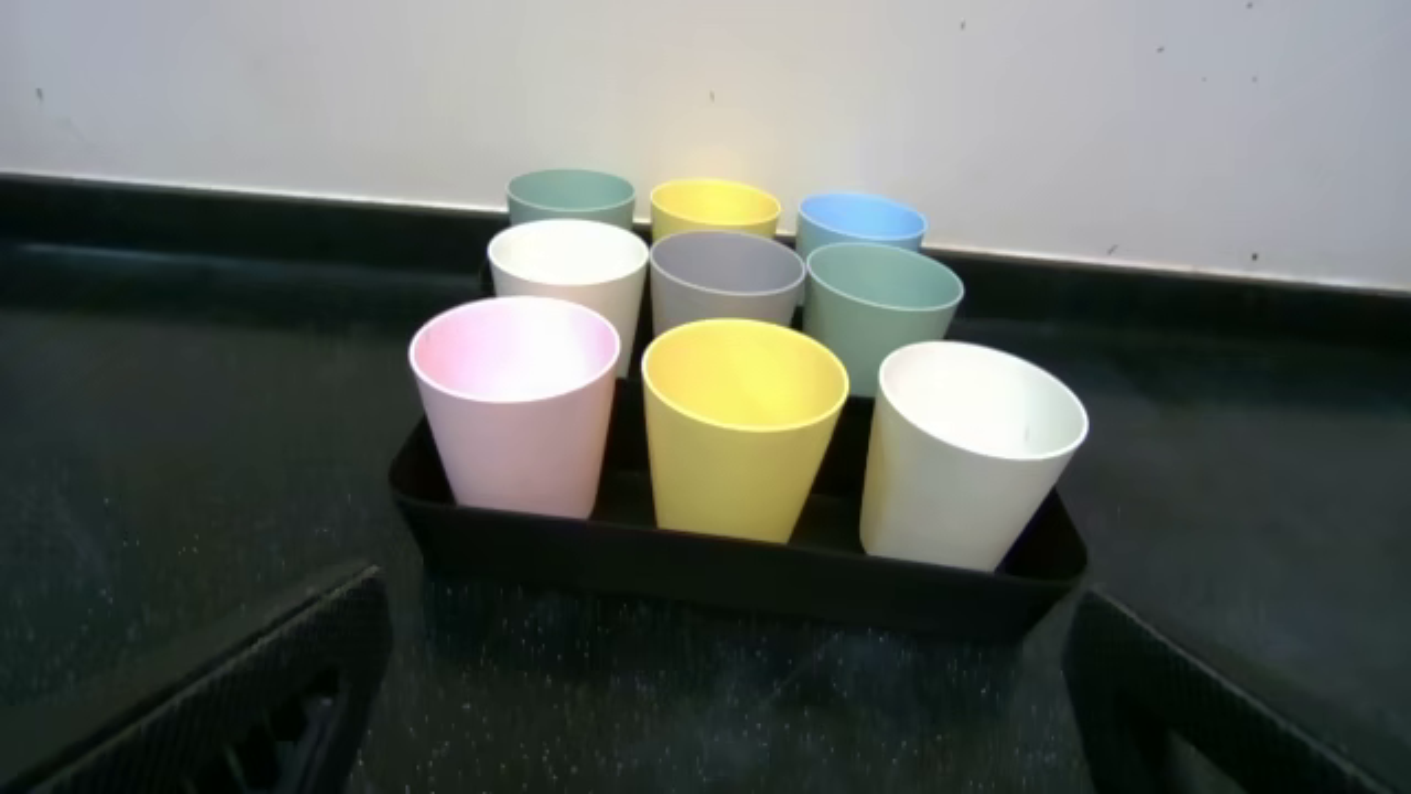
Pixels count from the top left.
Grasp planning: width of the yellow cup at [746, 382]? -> 64 mm.
